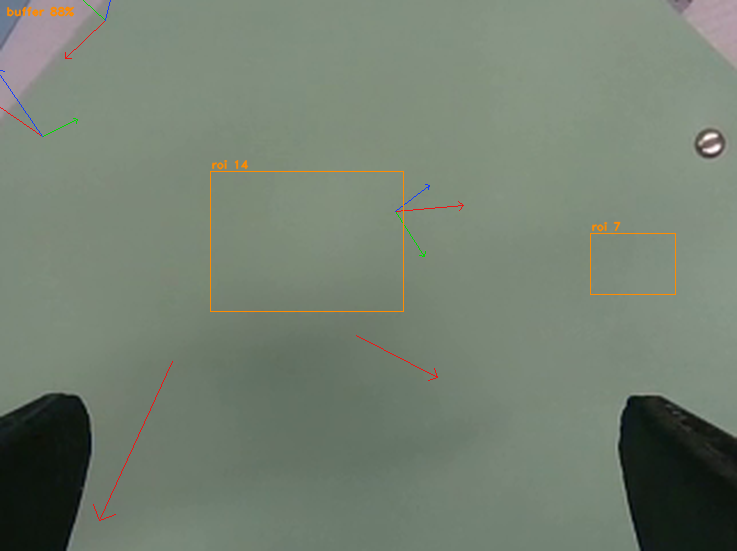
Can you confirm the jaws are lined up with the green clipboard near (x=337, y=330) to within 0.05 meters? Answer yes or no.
No

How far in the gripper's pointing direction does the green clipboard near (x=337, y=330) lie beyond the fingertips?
0.072 meters

